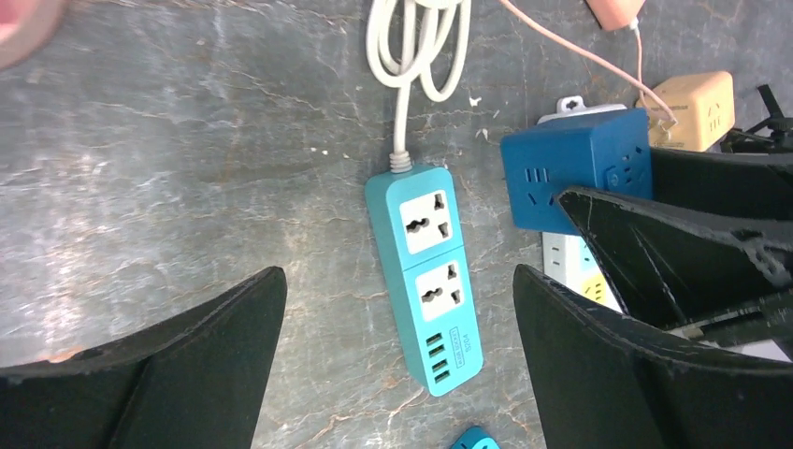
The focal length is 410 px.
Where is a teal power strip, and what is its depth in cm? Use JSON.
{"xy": [411, 200], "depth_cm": 24.6}
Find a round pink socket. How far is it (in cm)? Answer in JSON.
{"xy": [31, 30], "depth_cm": 16.2}
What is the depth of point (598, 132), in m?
0.197
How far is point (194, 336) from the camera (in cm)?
8.5
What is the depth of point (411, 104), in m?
0.268
